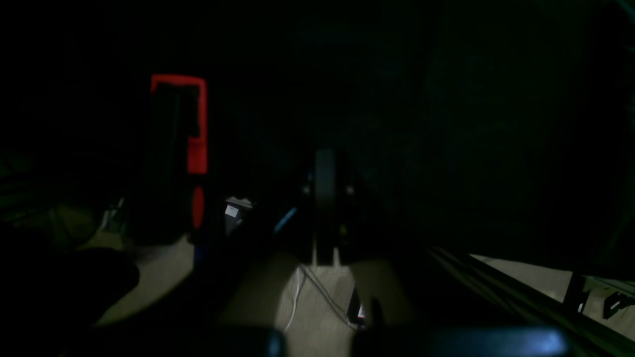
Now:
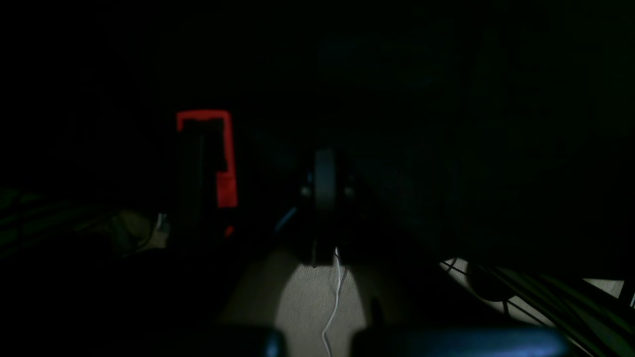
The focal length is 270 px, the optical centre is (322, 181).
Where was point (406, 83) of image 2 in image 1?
[372, 73]
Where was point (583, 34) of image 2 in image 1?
[515, 50]
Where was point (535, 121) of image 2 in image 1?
[476, 118]
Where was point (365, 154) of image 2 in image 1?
[332, 134]
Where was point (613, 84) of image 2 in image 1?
[537, 93]
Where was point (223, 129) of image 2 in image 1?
[199, 96]
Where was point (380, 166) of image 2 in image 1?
[345, 146]
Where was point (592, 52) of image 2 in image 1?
[522, 65]
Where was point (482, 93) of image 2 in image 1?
[435, 90]
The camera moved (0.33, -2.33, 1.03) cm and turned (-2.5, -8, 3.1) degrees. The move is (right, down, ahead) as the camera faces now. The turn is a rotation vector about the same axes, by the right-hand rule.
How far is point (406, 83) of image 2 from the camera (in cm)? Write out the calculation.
Same point in image 1: (372, 73)
Lens distortion: small
With the camera's turn undone = (372, 73) rotated by (2.5, 8, -3.1) degrees = (407, 51)
Parallax in y = 51 − 83 = -32 px
Pixels from centre = 51 − 181 = -130 px
Depth = (focal length × move down − pixels from centre × move ahead) ÷ parallax = (270 × (-2.33) − (-130) × 1.03) ÷ (-32) = (-629.1 − (-133.9)) ÷ (-32) = -495.2 ÷ (-32) = 15.5 cm
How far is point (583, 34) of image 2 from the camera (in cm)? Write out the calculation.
Same point in image 1: (515, 50)
Lens distortion: too large to triangulate
Depth by eye ≈ 15.6 cm
